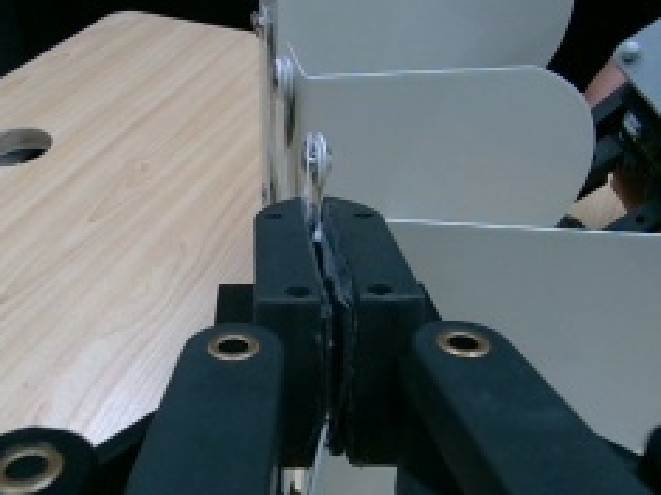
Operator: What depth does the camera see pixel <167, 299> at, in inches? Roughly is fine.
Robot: 12 in from the camera.
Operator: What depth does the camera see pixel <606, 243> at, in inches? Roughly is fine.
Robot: 5 in from the camera.
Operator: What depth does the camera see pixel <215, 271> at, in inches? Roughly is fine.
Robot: 13 in from the camera.
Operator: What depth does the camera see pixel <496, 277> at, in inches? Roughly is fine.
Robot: 5 in from the camera.
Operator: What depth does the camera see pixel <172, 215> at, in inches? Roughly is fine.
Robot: 14 in from the camera.
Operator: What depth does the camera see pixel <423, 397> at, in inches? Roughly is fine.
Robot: 3 in from the camera.
